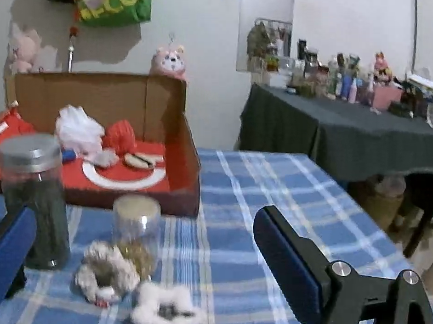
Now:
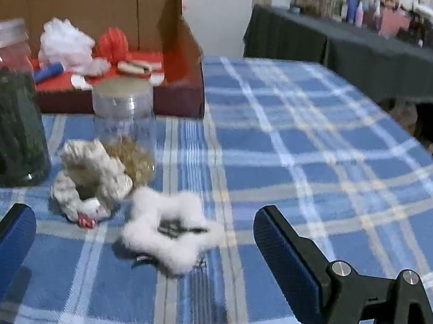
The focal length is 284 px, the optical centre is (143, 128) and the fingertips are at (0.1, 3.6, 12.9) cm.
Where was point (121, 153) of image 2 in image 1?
[132, 254]
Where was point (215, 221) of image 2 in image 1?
[200, 308]
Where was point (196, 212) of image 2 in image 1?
[186, 301]
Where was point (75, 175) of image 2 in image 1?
[95, 269]
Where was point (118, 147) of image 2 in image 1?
[129, 248]
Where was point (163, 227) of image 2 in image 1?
[161, 311]
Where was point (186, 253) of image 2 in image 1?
out of view
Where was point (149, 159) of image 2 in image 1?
[153, 258]
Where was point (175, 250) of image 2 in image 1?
out of view
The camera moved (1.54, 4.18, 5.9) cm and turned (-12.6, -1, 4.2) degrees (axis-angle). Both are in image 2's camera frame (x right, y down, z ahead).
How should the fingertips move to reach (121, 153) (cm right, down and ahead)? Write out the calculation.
Same point in image 1: (132, 254)
Lens distortion: too large to triangulate
Depth by eye ≈ 18.7 cm
Right of the camera = (x - centre x) * depth / focal length = (121 - 143) * 18.7 / 284 = -1.4 cm
Down from the camera = (y - centre y) * depth / focal length = (153 - 128) * 18.7 / 284 = 1.6 cm
Offset = (right, down, depth) - fingertips = (-1.4, 1.6, 18.7) - (0.1, 3.6, 12.9) = (-1.5, -2.0, 5.8) cm
Would the fingertips close on that exact spot? no
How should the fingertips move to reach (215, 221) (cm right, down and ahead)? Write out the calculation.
Same point in image 1: (200, 308)
Lens distortion: too large to triangulate
Depth by eye ≈ 16.9 cm
Right of the camera ≈ 4.6 cm
Down from the camera ≈ 5.9 cm
Offset = (right, down, depth) - fingertips = (4.6, 5.9, 16.9) - (0.1, 3.6, 12.9) = (4.5, 2.3, 4.0) cm
Would the fingertips close on that exact spot? no
